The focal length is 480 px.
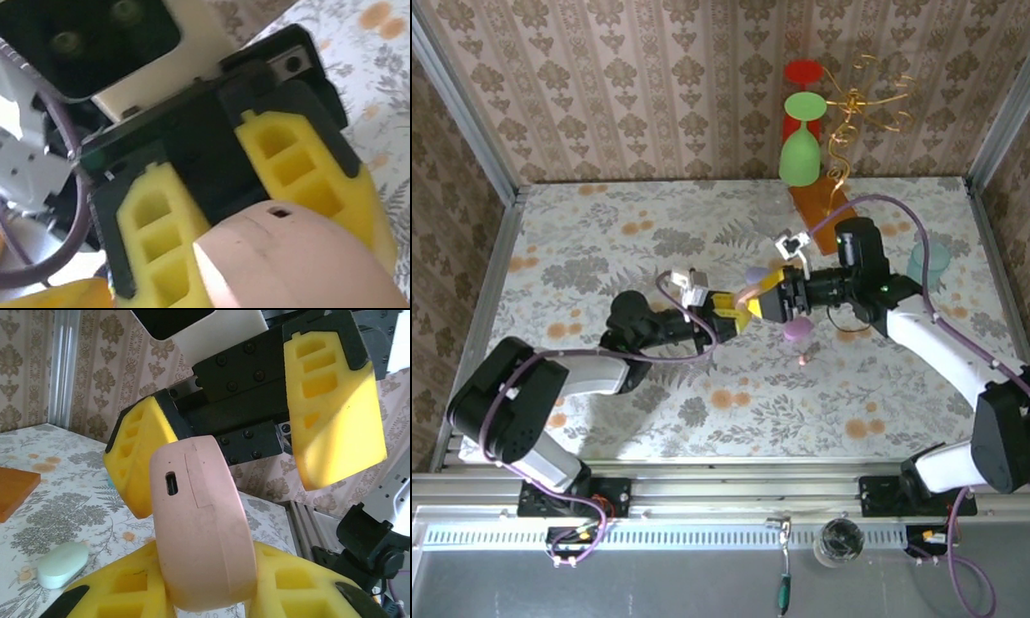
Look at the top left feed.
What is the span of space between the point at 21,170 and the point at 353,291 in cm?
40.2

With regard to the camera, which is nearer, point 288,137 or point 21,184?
point 288,137

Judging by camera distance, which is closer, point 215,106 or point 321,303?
point 321,303

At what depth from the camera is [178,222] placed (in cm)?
13.1

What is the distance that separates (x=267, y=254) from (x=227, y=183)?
0.287ft

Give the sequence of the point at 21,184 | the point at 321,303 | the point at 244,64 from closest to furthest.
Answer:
the point at 321,303
the point at 244,64
the point at 21,184

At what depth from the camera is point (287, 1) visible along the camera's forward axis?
0.721 meters

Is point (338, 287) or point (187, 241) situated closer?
point (338, 287)

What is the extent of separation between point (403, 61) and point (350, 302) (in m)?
0.414

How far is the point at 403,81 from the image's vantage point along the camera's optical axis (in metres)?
0.423

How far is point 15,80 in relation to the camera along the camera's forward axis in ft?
1.122

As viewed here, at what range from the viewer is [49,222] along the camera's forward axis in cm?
46.8

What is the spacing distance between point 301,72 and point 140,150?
0.063 metres

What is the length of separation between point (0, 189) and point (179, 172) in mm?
311

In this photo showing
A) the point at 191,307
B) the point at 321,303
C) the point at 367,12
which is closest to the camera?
the point at 321,303

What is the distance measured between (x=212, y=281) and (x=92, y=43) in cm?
7.3

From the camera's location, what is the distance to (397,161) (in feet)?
1.256

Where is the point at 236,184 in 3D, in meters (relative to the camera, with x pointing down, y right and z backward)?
(0.011, 0.011, -0.170)

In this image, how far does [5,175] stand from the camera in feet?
1.403

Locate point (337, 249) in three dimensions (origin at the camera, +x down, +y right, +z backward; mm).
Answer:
(16, 23, -81)

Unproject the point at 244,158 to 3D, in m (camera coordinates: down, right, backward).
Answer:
(0.002, 0.014, -0.167)

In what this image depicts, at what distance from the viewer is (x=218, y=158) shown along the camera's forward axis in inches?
6.57

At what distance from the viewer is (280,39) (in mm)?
168
